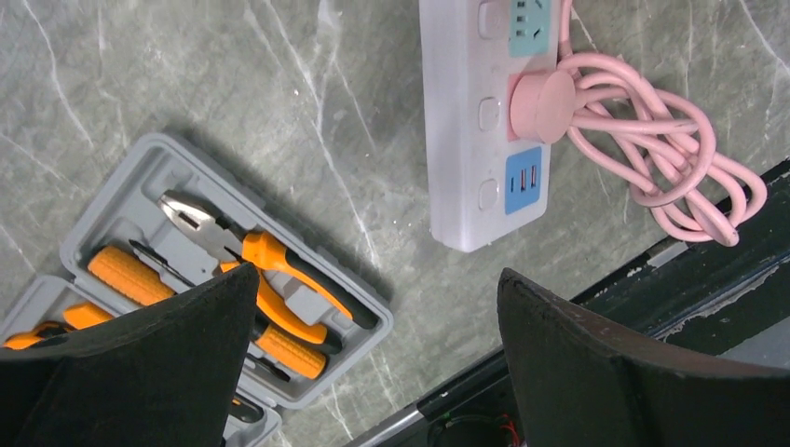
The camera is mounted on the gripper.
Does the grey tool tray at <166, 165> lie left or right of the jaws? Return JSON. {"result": "left"}
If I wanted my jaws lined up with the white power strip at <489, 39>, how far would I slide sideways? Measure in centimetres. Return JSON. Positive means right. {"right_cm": 5}
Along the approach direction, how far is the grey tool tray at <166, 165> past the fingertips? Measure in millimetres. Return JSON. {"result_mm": 110}
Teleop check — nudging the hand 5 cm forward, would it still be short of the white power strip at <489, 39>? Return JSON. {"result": true}
